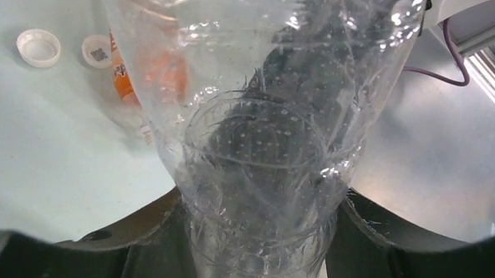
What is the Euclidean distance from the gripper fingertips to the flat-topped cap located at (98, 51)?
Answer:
I estimate 252mm.
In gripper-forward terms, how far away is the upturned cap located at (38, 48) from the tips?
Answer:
Still 163mm.
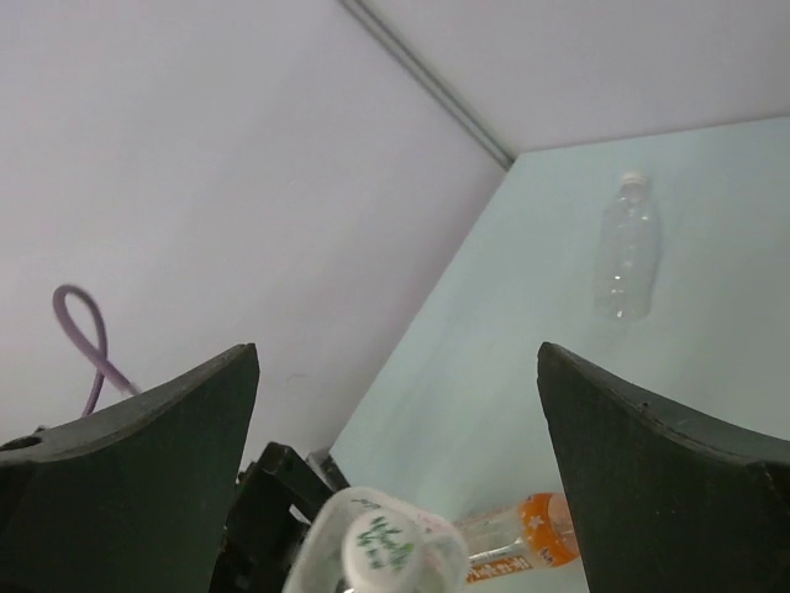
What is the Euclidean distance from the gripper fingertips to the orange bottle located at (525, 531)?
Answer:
I estimate 381mm.
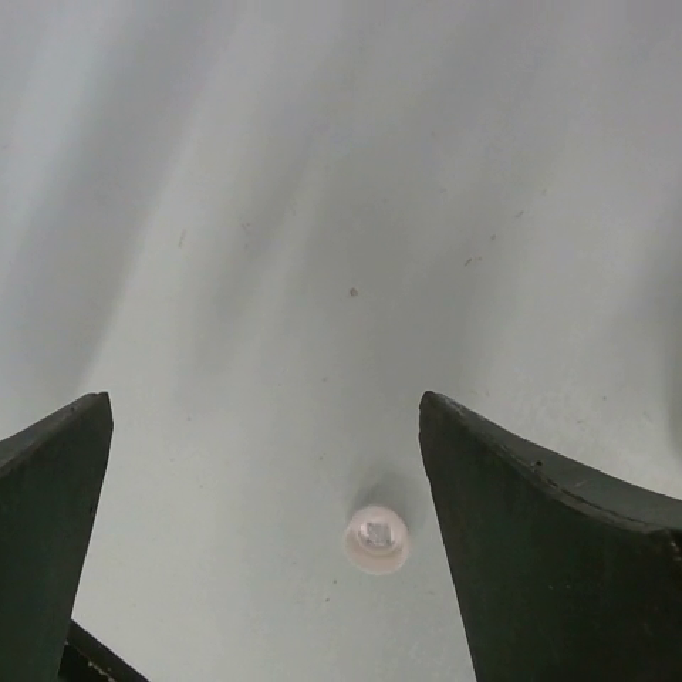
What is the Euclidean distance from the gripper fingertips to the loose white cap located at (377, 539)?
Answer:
I estimate 160mm.
